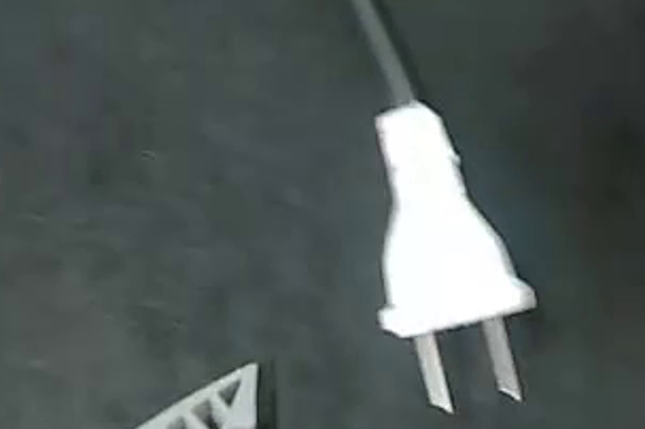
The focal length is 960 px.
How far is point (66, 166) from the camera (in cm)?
18.1
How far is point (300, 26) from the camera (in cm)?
17.6
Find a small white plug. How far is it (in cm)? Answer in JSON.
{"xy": [448, 264], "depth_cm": 16.5}
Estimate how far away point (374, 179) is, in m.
0.178
